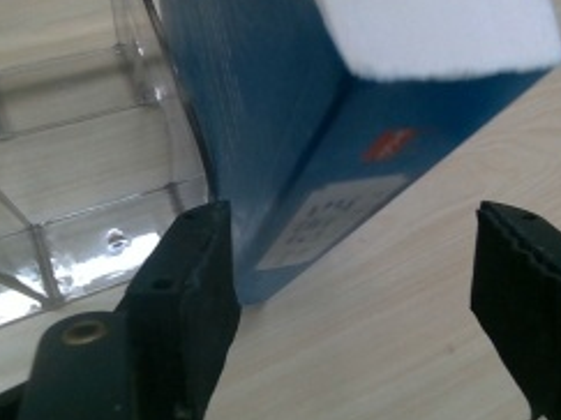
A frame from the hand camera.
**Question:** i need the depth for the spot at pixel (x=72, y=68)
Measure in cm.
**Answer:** 30.1 centimeters

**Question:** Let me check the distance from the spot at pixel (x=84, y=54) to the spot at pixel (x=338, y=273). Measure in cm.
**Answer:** 20.2 centimeters

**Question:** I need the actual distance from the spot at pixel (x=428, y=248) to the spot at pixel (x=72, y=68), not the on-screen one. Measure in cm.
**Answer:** 24.4 centimeters

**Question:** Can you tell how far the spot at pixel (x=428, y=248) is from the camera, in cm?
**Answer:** 31.5 centimeters

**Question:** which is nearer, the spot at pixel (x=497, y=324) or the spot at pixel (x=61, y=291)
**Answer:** the spot at pixel (x=497, y=324)

